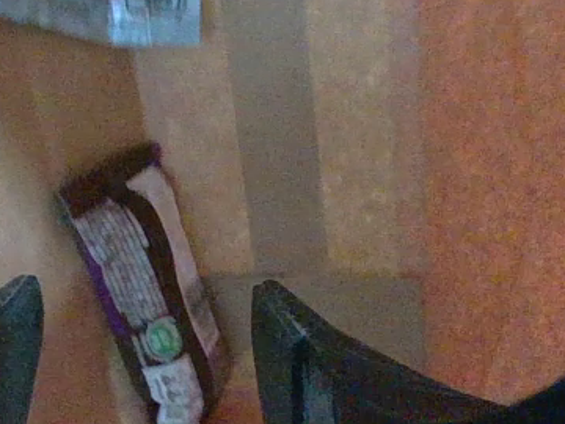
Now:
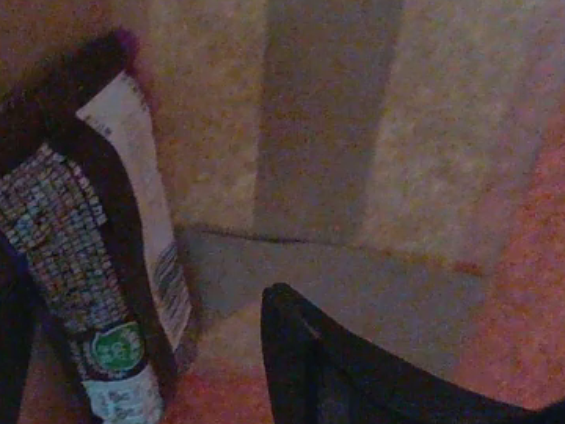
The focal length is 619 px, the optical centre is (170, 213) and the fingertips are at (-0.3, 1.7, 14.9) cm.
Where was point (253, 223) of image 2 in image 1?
[253, 265]
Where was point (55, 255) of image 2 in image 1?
[118, 266]
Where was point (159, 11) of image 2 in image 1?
[172, 128]
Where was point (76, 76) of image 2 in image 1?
[125, 163]
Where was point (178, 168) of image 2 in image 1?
[197, 231]
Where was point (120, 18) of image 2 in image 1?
[149, 134]
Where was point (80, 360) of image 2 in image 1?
[139, 349]
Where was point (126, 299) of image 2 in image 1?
[165, 298]
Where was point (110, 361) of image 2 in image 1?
[160, 348]
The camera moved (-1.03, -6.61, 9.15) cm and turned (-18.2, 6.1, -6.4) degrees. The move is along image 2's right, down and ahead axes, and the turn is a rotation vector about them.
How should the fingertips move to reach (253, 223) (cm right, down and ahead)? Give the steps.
In image 1: (253, 265)
Lens distortion: small
Corrected for the turn = (253, 265) rotated by (18.2, -6.1, 6.4) degrees = (192, 72)
Disparity in y = 72 − 223 = -151 px
Pixels from centre = 72 − 213 = -141 px
Depth = (focal length × move down − pixels from centre × move ahead) ÷ disparity = (619 × (-6.61) − (-141) × 9.15) ÷ (-151) = (-4091.59 − (-1290.15)) ÷ (-151) = -2801.44 ÷ (-151) = 18.6 cm
Right of the camera = (x − centre x) × depth ÷ focal length = (253 − 170) × 18.6 ÷ 619 = 2.5 cm
Down from the camera = (y − centre y) × depth ÷ focal length = (223 − 213) × 18.6 ÷ 619 = 0.3 cm
From the fingertips = (right, down, depth) − fingertips = (2.5, 0.3, 18.6) − (-0.3, 1.7, 14.9) = (2.8, -1.4, 3.7) cm
Between the fingers? no
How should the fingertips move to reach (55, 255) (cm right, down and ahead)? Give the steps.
In image 1: (118, 266)
Lens distortion: small
Corrected for the turn = (118, 266) rotated by (18.2, -6.1, 6.4) degrees = (54, 56)
Disparity in y = 56 − 255 = -199 px
Pixels from centre = 56 − 213 = -157 px
Depth = (focal length × move down − pixels from centre × move ahead) ÷ disparity = (619 × (-6.61) − (-157) × 9.15) ÷ (-199) = (-4091.59 − (-1436.55)) ÷ (-199) = -2655.04 ÷ (-199) = 13.3 cm
Right of the camera = (x − centre x) × depth ÷ focal length = (55 − 170) × 13.3 ÷ 619 = -2.5 cm
Down from the camera = (y − centre y) × depth ÷ focal length = (255 − 213) × 13.3 ÷ 619 = 0.9 cm
From the fingertips = (right, down, depth) − fingertips = (-2.5, 0.9, 13.3) − (-0.3, 1.7, 14.9) = (-2.2, -0.8, -1.6) cm
Between the fingers? maybe
